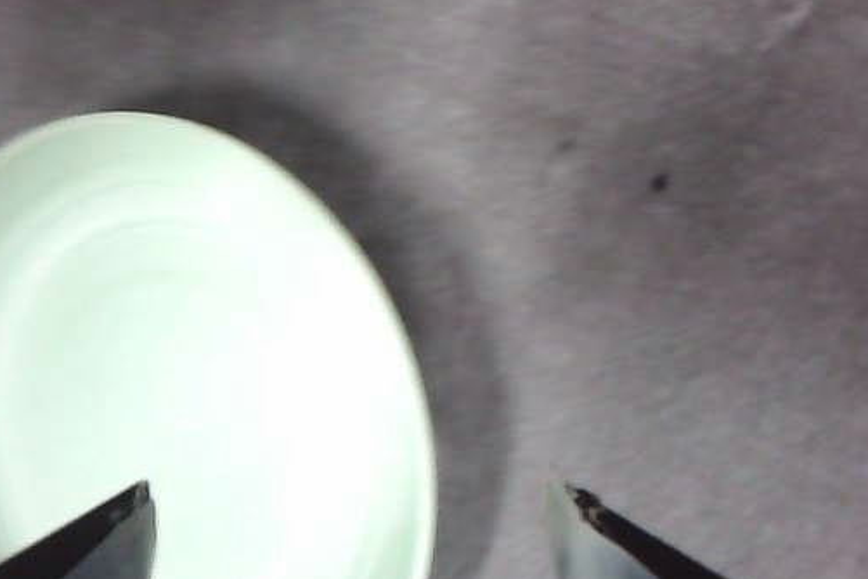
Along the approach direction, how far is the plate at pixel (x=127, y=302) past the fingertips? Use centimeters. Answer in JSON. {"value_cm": 12.5}
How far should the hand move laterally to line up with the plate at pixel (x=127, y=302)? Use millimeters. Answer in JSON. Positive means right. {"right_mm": -73}
